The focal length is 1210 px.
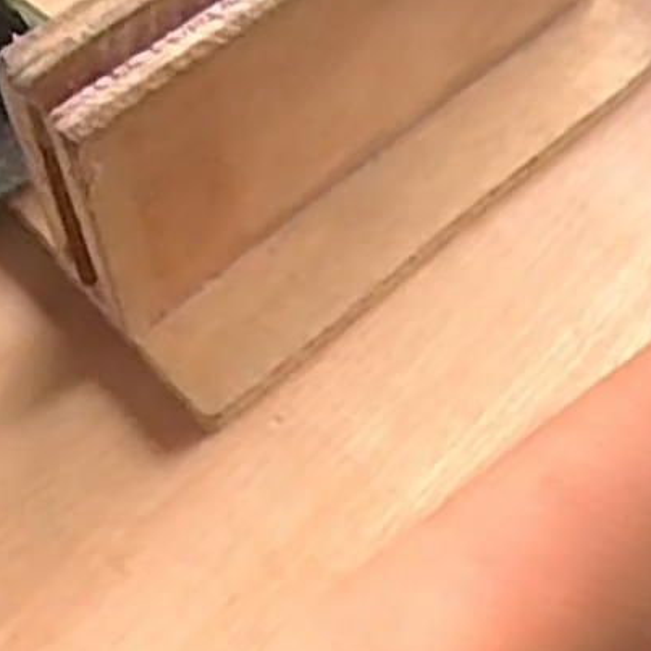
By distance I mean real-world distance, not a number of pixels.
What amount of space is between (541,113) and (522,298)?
0.061 m

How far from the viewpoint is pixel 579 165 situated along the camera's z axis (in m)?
0.373

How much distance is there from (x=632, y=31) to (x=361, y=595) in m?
0.220

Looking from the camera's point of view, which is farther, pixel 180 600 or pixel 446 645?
pixel 180 600

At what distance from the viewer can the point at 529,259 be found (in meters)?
0.362

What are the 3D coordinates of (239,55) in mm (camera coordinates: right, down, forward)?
(-19, -61, 267)

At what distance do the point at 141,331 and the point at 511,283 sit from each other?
0.109m

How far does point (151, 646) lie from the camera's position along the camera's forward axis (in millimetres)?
313

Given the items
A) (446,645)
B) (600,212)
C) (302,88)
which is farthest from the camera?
(600,212)

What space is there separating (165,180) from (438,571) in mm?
110

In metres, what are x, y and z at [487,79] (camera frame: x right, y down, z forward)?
(0.051, -0.077, 0.374)

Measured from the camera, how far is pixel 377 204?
354mm

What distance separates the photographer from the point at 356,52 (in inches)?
11.93

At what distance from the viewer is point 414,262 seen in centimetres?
35.1

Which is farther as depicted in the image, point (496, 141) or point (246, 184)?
point (496, 141)

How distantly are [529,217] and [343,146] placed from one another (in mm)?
68

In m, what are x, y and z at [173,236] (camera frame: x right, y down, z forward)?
(-0.039, -0.023, 0.308)

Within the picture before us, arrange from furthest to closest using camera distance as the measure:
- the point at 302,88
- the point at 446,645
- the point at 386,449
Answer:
the point at 386,449 → the point at 302,88 → the point at 446,645

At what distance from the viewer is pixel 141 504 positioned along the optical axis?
32.8 cm

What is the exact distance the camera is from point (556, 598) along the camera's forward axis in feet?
0.817

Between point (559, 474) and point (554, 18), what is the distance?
0.596 feet

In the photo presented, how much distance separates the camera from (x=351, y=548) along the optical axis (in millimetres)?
323

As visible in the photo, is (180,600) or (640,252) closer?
(180,600)
